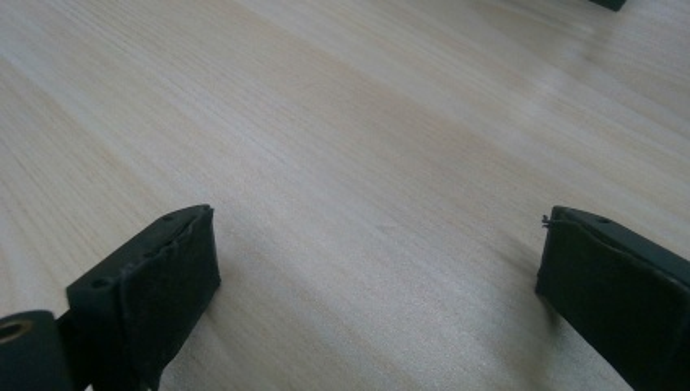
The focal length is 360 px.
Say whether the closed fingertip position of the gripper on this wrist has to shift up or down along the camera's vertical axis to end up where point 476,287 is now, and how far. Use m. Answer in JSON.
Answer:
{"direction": "down", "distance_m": 0.019}

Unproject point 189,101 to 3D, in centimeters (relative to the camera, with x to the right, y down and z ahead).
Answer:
(-5.6, -3.4, 12.8)

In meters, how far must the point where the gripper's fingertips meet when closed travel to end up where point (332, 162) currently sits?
0.022

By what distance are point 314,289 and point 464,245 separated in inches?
1.77

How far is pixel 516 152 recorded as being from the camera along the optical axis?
0.118 metres

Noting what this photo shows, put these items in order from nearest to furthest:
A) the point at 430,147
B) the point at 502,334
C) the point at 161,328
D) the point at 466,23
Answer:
the point at 161,328 < the point at 502,334 < the point at 430,147 < the point at 466,23

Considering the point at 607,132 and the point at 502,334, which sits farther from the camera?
the point at 607,132

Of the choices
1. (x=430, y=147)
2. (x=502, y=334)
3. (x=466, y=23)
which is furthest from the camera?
(x=466, y=23)

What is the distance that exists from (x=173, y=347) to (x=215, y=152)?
68mm

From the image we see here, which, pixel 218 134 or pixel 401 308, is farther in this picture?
pixel 218 134

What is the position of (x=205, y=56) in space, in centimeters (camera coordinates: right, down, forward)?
(-5.5, -5.5, 13.9)

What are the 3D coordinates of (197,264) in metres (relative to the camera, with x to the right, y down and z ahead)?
(-0.031, 0.014, 0.073)

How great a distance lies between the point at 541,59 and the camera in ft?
0.456

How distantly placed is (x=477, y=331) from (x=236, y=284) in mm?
66

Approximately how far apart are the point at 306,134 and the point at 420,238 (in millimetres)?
52

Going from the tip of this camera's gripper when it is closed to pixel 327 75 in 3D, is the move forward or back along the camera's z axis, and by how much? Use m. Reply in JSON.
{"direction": "forward", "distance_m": 0.022}

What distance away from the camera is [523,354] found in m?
0.089

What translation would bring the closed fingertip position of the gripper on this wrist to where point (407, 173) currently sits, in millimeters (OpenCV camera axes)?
(12, -14, 2)

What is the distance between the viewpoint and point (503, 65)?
5.40 inches

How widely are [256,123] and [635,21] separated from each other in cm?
16.3

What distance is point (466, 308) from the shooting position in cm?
9.5

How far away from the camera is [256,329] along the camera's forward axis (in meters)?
0.092

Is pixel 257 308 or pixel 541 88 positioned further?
pixel 541 88

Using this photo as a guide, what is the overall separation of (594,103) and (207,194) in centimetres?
14.0

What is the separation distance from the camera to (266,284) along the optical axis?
0.098 metres

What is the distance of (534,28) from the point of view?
0.147m

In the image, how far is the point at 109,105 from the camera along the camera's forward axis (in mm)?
127
